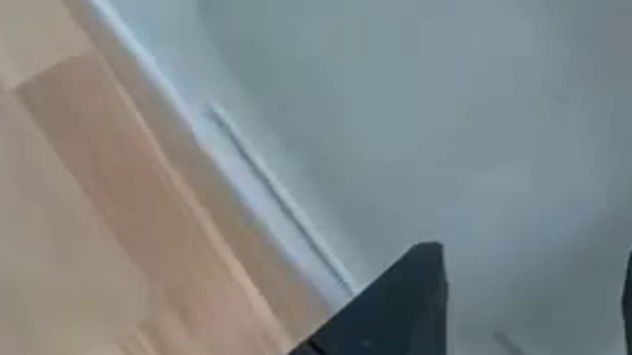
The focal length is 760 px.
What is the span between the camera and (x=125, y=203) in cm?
37.6

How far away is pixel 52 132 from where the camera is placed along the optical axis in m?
0.371

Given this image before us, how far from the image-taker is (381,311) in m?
0.082

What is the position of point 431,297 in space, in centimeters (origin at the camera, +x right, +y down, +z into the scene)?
(1.3, 1.4, 8.7)

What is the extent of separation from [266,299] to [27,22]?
16.5 cm

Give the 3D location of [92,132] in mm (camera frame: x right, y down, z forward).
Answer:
(-98, -21, 372)

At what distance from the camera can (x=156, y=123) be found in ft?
1.226

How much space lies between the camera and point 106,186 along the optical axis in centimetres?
37.5

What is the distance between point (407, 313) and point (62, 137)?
316mm

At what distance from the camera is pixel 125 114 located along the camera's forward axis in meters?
0.372

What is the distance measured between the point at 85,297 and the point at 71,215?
0.038 m

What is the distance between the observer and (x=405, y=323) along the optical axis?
79mm

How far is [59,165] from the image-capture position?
1.222 ft

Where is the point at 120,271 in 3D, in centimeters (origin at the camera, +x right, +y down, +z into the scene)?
(-8.7, 4.3, 37.9)

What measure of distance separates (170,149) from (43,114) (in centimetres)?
5.6

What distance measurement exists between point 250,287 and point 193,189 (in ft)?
0.179

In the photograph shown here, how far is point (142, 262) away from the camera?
37.9 cm
